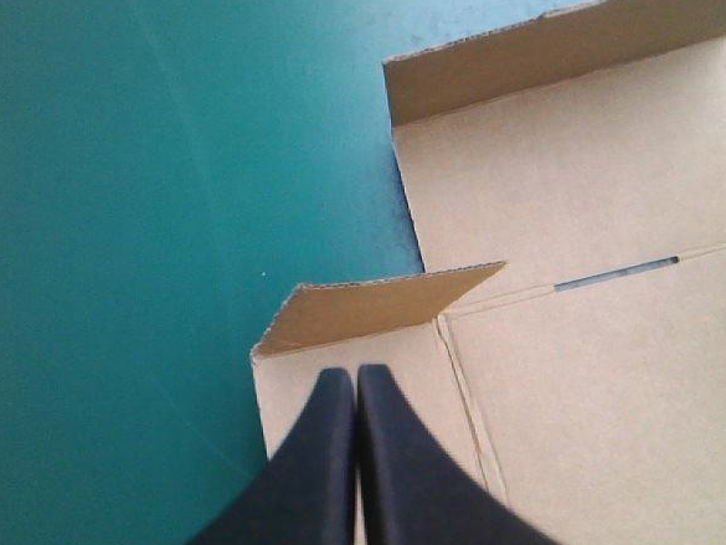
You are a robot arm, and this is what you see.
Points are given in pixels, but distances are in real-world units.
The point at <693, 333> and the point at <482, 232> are 10.9cm apart.
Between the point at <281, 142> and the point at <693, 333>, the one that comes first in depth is the point at <693, 333>.
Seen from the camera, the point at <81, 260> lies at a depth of 35.6cm.
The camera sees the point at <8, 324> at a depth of 35.8cm.
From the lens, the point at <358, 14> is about 35.3cm away.
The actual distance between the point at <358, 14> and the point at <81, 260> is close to 21.6cm.
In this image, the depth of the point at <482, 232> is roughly 32.3cm.
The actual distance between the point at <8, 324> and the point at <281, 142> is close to 19.2cm.
